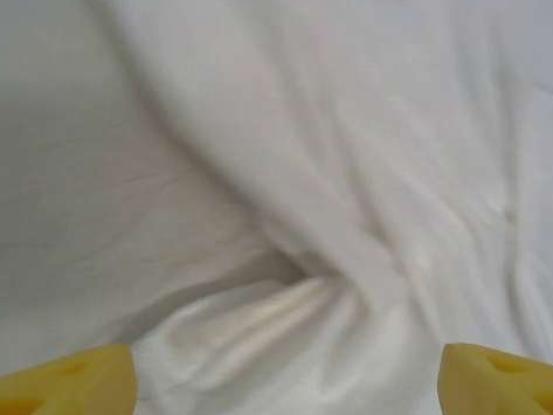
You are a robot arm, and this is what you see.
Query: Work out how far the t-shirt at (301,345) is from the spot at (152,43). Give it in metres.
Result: Roughly 0.158 m
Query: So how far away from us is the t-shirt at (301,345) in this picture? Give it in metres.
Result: Roughly 0.213 m
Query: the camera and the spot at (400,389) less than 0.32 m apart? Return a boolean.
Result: True
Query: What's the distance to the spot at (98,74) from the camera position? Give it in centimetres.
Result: Roughly 20.5 cm
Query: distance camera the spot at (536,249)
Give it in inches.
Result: Roughly 10.9 in
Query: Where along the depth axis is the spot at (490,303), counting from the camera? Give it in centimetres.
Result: Roughly 25.7 cm
